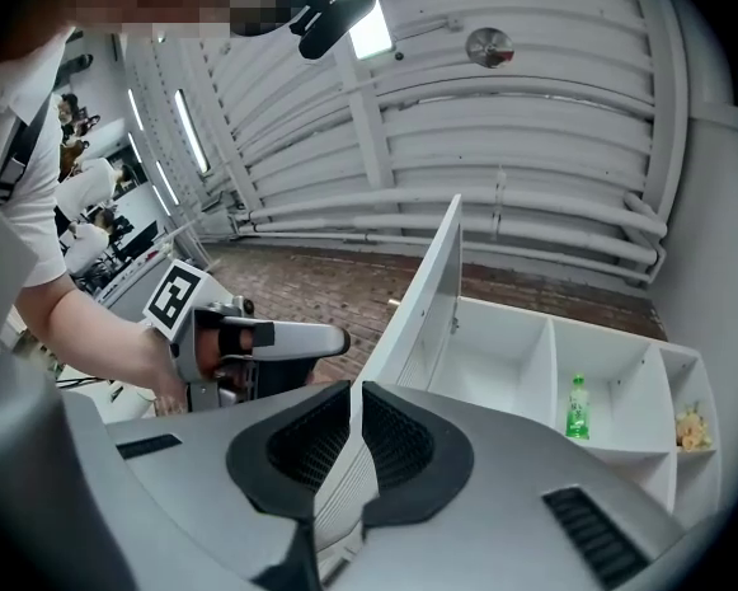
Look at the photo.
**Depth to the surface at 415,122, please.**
96.4 cm

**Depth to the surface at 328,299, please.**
114.7 cm

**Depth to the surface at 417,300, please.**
18.8 cm

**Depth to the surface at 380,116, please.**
99.8 cm

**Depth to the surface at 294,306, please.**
115.9 cm

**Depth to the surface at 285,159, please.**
158.9 cm

